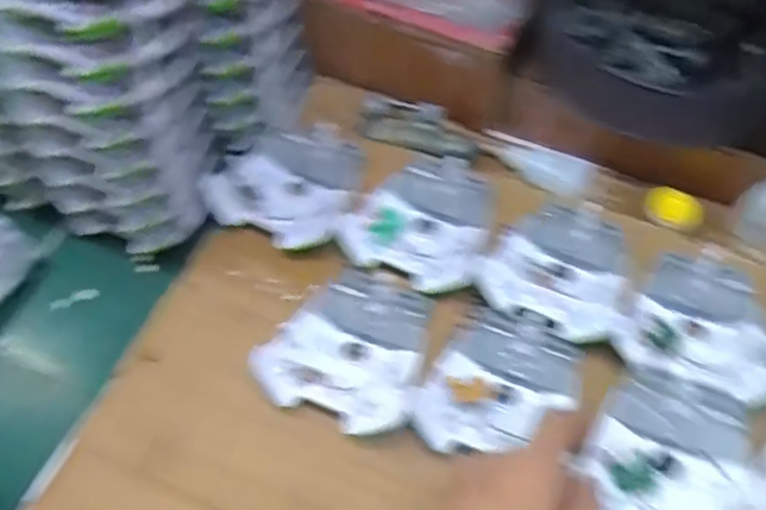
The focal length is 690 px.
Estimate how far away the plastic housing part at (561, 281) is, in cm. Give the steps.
Edge pixels: (477, 273), (629, 272)
Real size ≈ 10.7 cm
Apparent size = √((629 − 477)² + (273 − 272)²) = 152 px
Depth = focal length × real size / apparent size = 690 × 10.7 / 152 = 48.6 cm
